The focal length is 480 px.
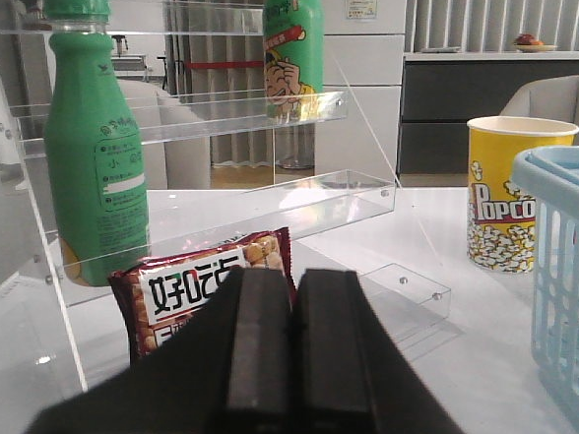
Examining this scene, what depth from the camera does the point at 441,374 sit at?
1.397 feet

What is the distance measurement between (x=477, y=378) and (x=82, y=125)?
0.371 m

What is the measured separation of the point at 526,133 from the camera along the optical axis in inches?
20.75

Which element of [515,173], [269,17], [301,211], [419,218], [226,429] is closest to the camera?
[226,429]

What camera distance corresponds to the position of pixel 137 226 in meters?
0.367

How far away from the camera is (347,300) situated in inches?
4.01

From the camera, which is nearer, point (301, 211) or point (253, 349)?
point (253, 349)

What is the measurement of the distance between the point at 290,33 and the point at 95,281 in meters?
0.307

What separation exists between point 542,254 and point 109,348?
0.388 meters

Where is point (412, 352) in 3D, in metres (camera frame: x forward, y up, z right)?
(0.456, -0.126, 0.114)

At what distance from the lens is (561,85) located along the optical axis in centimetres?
171.2

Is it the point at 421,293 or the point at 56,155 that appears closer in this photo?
the point at 56,155

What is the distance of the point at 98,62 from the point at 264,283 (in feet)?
0.917

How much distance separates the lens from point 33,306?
20.94 inches

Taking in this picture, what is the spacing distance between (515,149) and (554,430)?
296mm

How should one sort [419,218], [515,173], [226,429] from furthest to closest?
1. [419,218]
2. [515,173]
3. [226,429]

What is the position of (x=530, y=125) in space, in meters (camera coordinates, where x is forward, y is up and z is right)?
(0.599, 0.114, 0.300)

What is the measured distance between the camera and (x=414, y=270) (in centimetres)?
61.5

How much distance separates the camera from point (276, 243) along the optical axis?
39.2 cm

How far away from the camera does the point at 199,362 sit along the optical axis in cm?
7.9

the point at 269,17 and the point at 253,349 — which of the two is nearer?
the point at 253,349

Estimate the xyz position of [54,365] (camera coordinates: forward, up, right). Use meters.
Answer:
(0.442, -0.132, -0.209)

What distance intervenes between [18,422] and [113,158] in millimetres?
217
